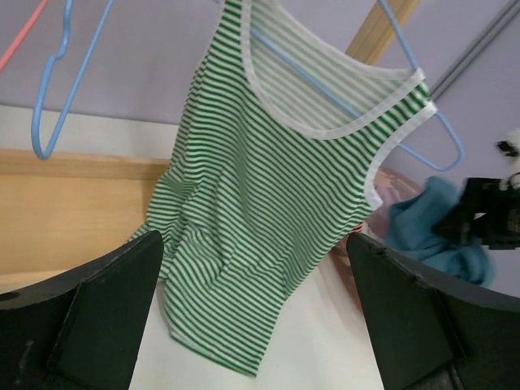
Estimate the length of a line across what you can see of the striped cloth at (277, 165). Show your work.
True size ≈ 45.6 cm
Opposite edges: (189, 348), (334, 49)
Size in the image = √((334 − 189)² + (348 − 49)²) = 332 px
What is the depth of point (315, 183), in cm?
44.0
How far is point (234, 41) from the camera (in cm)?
40.9
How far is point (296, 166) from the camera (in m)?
0.45
